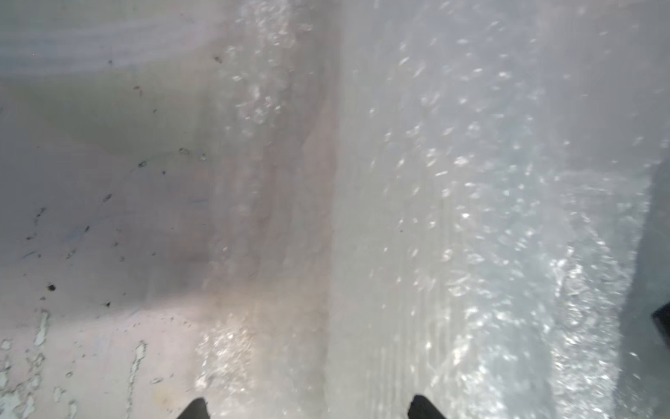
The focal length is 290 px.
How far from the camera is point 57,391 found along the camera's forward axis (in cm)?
12.1

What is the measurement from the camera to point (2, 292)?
11.7 centimetres

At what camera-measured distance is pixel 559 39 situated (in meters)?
0.218

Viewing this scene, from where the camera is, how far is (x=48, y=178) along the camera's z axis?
125mm

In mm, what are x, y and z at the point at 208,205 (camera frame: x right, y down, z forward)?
(-66, -2, 146)

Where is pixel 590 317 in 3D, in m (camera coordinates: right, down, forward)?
(0.185, 0.074, 0.221)

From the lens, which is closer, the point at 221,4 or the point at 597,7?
the point at 221,4

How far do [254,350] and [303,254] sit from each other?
56 millimetres

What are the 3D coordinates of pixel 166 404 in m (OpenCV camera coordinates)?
(-0.088, 0.096, 0.135)

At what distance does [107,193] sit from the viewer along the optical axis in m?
0.132

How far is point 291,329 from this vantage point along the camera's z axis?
15.6 cm

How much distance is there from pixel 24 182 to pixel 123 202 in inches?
1.64

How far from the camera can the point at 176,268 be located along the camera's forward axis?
140 mm

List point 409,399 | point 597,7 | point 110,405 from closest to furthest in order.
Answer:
point 110,405, point 409,399, point 597,7

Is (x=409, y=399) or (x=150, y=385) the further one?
(x=409, y=399)

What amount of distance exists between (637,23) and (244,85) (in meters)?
0.289

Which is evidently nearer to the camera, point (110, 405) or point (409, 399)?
point (110, 405)

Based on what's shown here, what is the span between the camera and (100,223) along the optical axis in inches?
5.13

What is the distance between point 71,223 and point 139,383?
0.082 m

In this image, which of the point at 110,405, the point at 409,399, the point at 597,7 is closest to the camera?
the point at 110,405

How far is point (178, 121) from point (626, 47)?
0.311m

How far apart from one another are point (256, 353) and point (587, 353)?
240 mm

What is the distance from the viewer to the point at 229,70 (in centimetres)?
15.1
